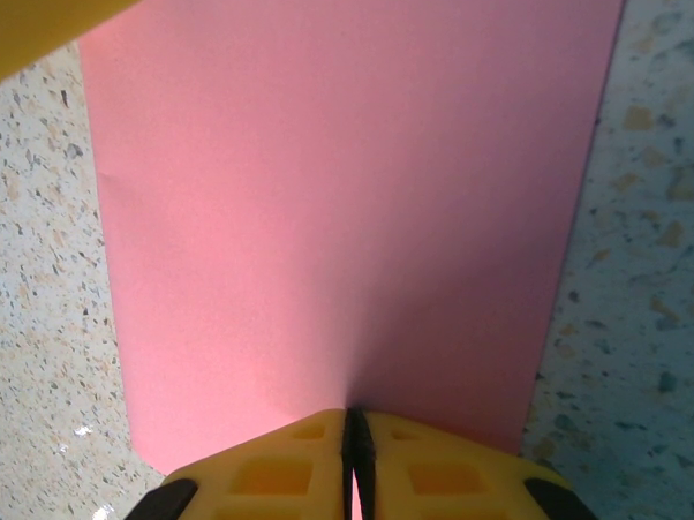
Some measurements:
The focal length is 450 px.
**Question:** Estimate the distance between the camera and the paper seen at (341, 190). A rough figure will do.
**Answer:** 76 mm

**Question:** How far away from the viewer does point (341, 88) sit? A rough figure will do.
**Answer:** 70 mm

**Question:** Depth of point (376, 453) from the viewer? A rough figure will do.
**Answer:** 70 mm

